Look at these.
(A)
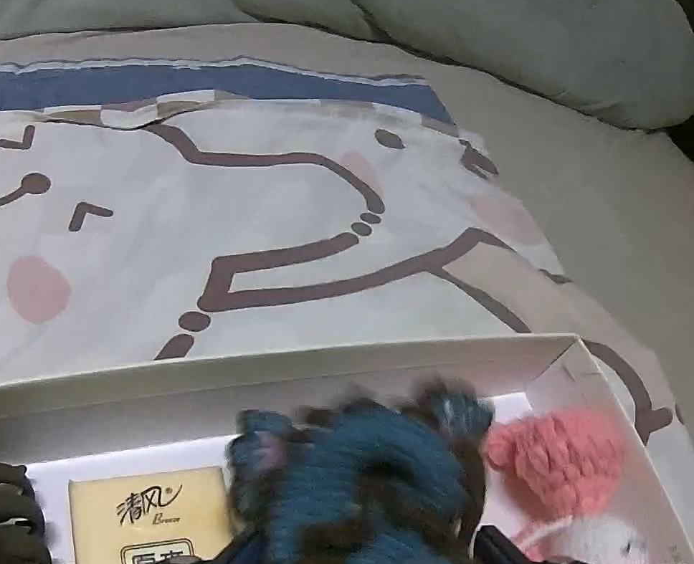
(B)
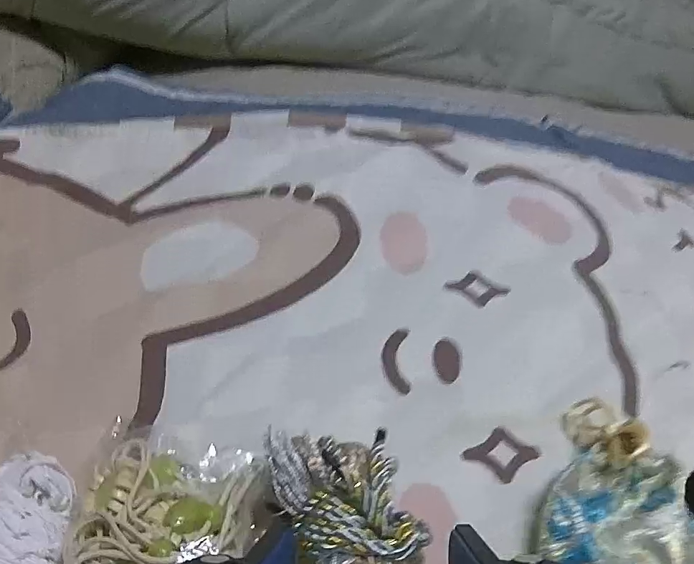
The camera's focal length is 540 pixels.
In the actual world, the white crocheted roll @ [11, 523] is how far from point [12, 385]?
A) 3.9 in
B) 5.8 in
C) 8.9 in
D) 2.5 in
A) 3.9 in

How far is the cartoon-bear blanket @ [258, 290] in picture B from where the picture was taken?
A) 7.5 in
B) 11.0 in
B) 11.0 in

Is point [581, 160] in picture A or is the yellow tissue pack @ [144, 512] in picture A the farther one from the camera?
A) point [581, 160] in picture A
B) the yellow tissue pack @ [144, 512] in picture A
A) point [581, 160] in picture A

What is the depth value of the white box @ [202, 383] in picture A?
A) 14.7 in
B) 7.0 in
B) 7.0 in

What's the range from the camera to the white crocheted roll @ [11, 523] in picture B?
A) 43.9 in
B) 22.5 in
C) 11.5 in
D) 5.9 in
D) 5.9 in

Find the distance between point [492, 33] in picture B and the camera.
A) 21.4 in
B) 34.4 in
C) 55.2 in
A) 21.4 in

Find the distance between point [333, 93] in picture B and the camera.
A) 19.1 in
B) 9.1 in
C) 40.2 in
A) 19.1 in

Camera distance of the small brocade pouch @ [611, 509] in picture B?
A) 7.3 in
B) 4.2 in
A) 7.3 in

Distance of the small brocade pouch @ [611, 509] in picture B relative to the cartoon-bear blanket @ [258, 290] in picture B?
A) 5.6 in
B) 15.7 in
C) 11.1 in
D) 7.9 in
D) 7.9 in

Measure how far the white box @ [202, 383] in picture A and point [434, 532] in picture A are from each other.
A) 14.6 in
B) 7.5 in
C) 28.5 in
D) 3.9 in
D) 3.9 in

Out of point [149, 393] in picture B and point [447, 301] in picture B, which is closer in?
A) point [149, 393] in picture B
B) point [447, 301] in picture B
A) point [149, 393] in picture B

